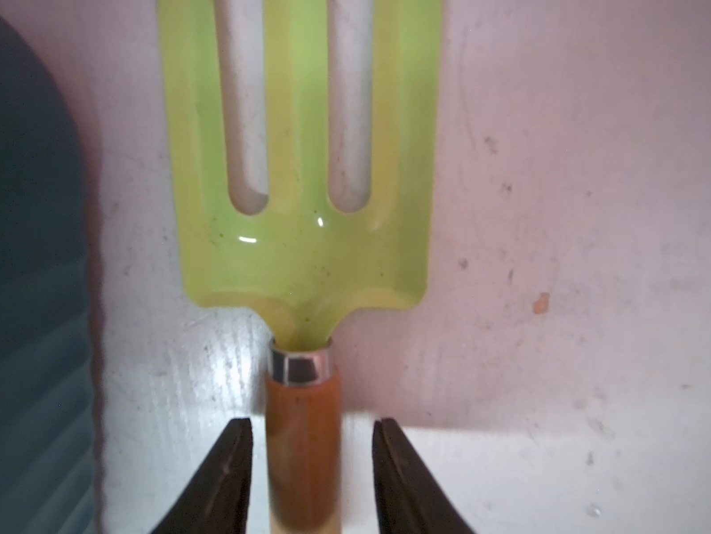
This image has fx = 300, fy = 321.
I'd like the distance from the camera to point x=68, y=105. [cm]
7.4 centimetres
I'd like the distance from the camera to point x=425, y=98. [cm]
7.9 centimetres
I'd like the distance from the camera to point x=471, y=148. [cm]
8.4 centimetres
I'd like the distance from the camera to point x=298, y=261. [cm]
8.3 centimetres
